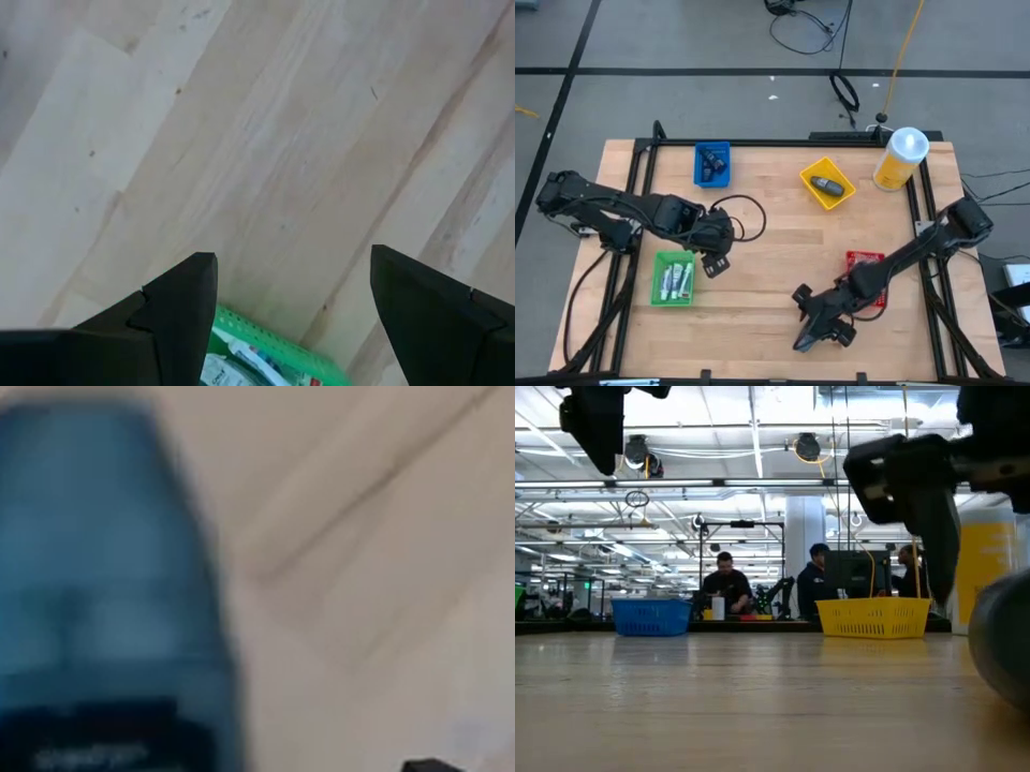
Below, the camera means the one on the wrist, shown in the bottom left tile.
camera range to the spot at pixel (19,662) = 11 centimetres
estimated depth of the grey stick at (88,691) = 11 centimetres
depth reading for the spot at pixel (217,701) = 11 centimetres
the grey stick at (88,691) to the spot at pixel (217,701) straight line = 2 centimetres
